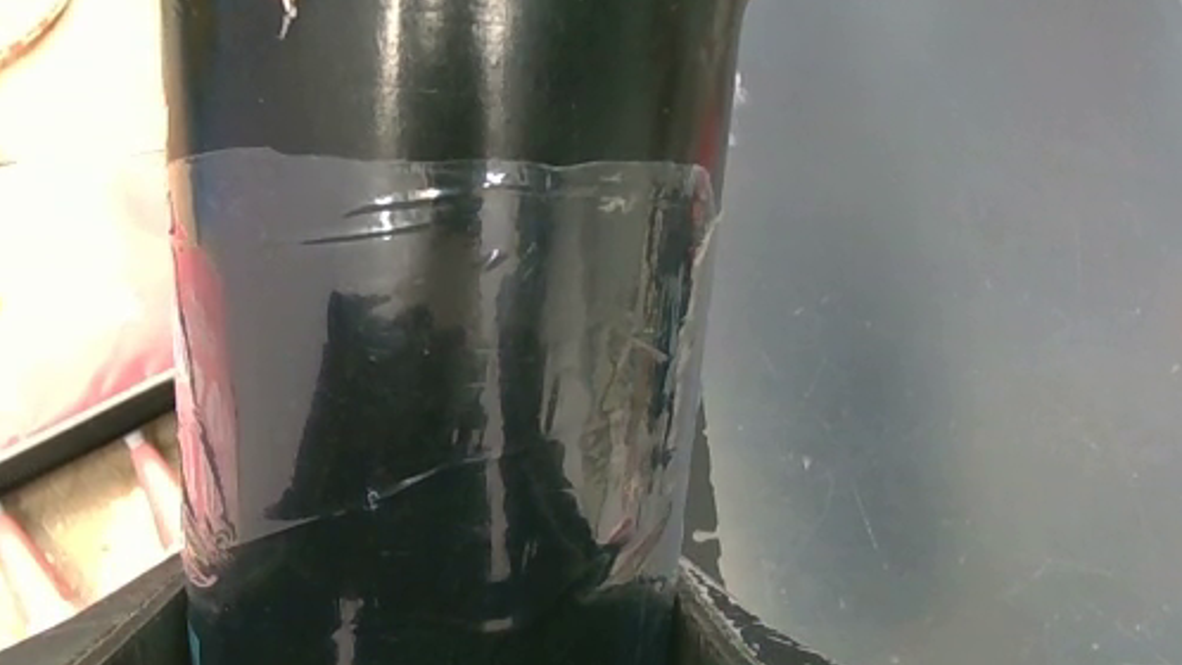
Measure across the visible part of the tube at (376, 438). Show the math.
Physical size ~ 5.8 cm
Endpoints: (181, 438), (691, 438)
Size in the image = 691 - 181 = 510 px
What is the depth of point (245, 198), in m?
0.086
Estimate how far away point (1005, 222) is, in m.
0.502
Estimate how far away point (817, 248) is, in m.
0.470
